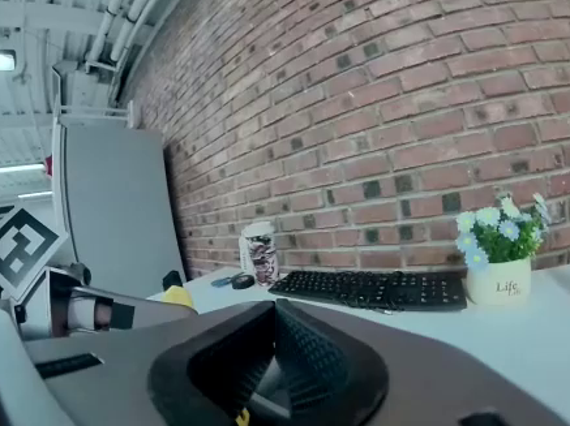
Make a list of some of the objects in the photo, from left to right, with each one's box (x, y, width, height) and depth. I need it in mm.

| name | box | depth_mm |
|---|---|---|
| black computer mouse | [231, 274, 25, 15] | 575 |
| plastic bottle | [239, 221, 40, 64] | 520 |
| black keyboard | [270, 271, 197, 42] | 291 |

